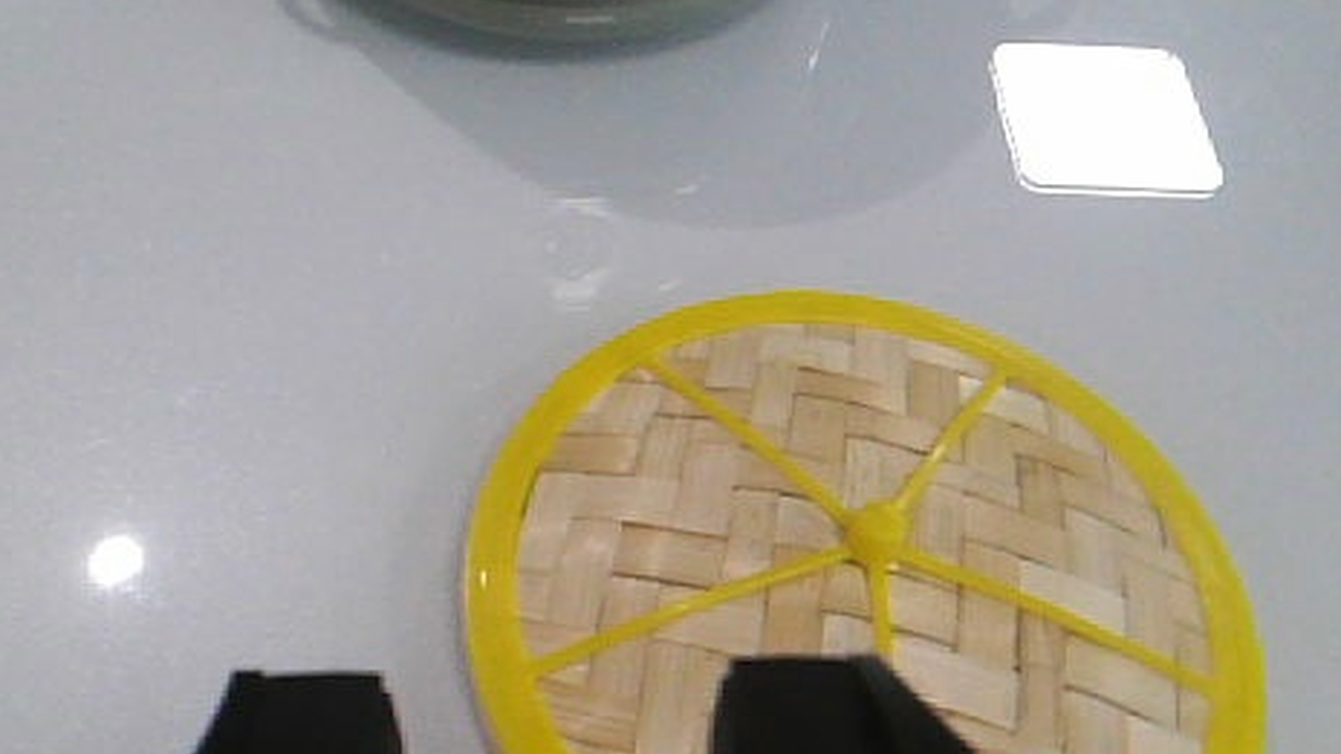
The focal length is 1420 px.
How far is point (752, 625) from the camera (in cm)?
37.5
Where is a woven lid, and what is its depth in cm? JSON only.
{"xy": [804, 472], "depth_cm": 40.4}
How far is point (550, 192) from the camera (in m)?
0.515
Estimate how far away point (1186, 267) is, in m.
0.506
